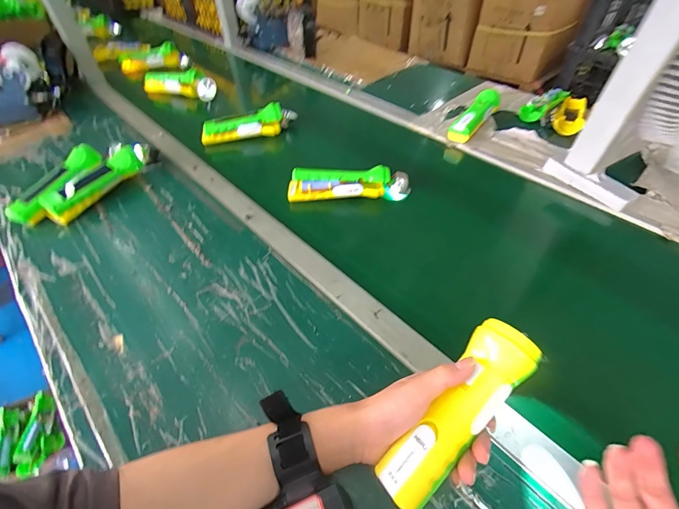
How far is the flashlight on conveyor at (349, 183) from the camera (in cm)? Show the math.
Edge pixels: (288, 184), (409, 183)
True size ≈ 20.6 cm
Size in the image = √((409 − 288)² + (184 − 183)²) = 121 px
Focal length ≈ 340 px
Distance = focal length × true size / size in the image = 340 × 20.6 / 121 = 57.9 cm
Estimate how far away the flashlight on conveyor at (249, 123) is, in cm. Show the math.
Edge pixels: (201, 141), (297, 113)
True size ≈ 21.2 cm
Size in the image = √((297 − 201)² + (141 − 113)²) = 100 px
Distance = focal length × true size / size in the image = 340 × 21.2 / 100 = 72.1 cm
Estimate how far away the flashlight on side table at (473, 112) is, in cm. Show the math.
Edge pixels: (497, 91), (448, 140)
True size ≈ 15.1 cm
Size in the image = √((497 − 448)² + (140 − 91)²) = 69 px
Distance = focal length × true size / size in the image = 340 × 15.1 / 69 = 74.4 cm
